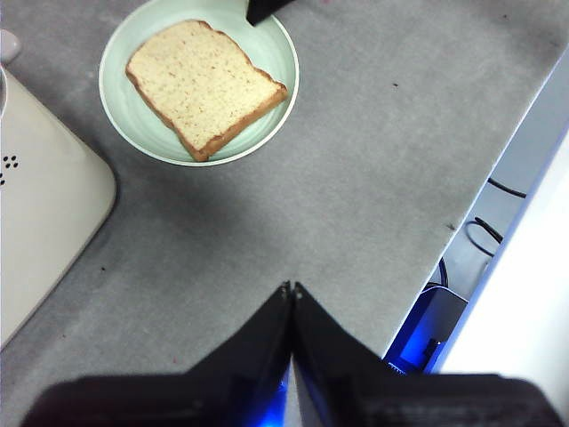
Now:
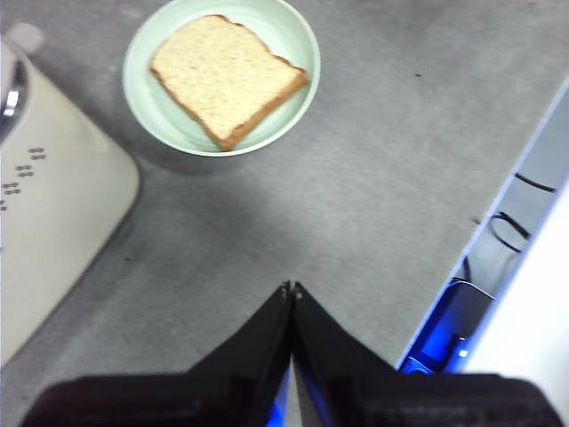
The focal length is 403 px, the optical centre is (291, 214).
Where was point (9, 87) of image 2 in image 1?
out of view
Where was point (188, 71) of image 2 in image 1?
[165, 77]
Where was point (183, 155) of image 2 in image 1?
[160, 163]
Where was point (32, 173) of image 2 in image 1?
[4, 182]
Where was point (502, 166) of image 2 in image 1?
[476, 174]
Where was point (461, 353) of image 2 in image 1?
[439, 357]
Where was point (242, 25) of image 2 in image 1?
[224, 33]
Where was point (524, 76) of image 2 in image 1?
[497, 86]
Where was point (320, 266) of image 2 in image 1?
[299, 273]
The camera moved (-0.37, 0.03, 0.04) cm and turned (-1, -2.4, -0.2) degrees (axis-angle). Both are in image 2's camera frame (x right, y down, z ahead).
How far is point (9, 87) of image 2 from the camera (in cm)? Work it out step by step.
Match in image 1: out of view, so can't triangulate
Depth ≈ 23.5 cm
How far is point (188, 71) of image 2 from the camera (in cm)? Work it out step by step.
Match in image 1: (165, 77)
Lens distortion: small
With the camera's turn undone = (165, 77) rotated by (1, 2.4, 0.2) degrees = (183, 70)
Parallax in x = 183 - 188 = -5 px, too small to triangulate
Depth ≈ 41.4 cm
